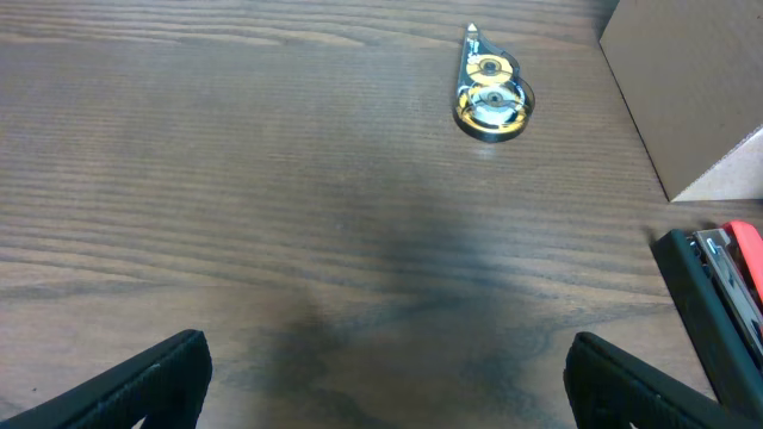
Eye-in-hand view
<question>From where this photo was taken, how far away is the tape roller?</question>
<answer>The camera sees the tape roller at a depth of 228 mm.</answer>
<question>For a two-finger grasp, how wide is the tape roller?</question>
<answer>In reality, the tape roller is 45 mm wide.</answer>
